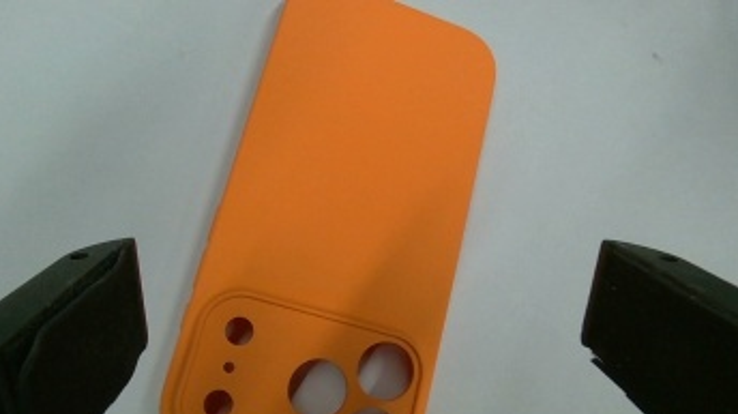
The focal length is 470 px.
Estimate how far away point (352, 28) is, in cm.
15.1
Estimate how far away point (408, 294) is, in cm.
14.4
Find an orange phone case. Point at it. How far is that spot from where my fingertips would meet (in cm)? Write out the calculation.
Where the fingertips would meet: pixel (376, 265), depth ~ 11.2 cm
Orange phone case: pixel (342, 234), depth ~ 14.2 cm
Forward = object depth - fingertip depth = 14.2 - 11.2 = 3.0 cm
Right of the fingertips ~ -0.8 cm
Down from the fingertips ~ -0.9 cm
Distance = sqrt(forward**2 + right**2 + down**2) = sqrt(3.0**2 + (-0.8)**2 + (-0.9)**2) = 3.2 cm
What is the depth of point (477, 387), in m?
0.157
